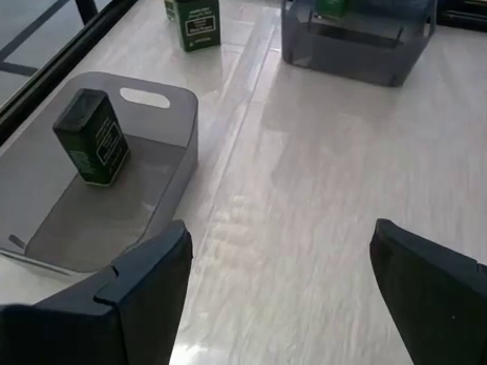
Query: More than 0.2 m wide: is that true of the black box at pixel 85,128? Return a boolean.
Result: False
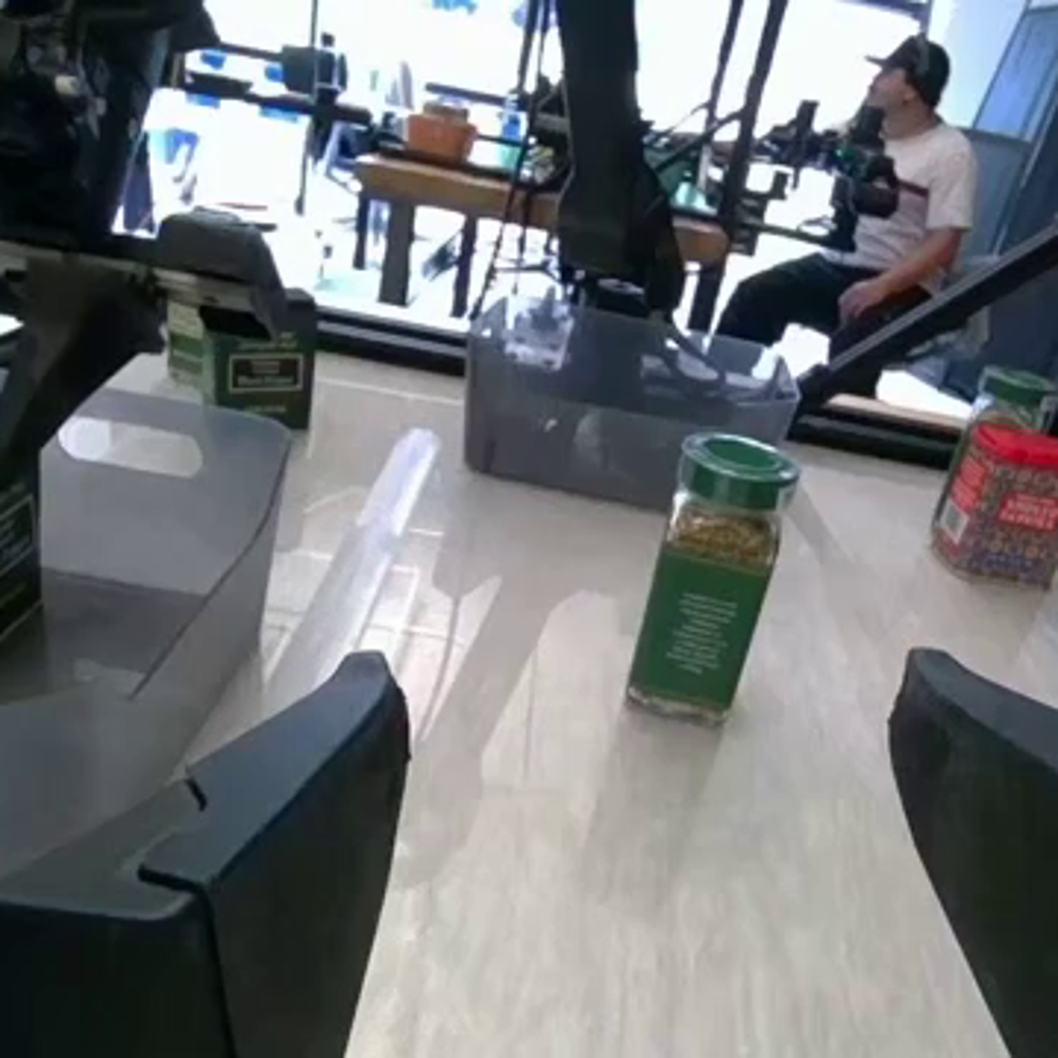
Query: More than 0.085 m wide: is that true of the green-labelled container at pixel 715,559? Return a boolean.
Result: False
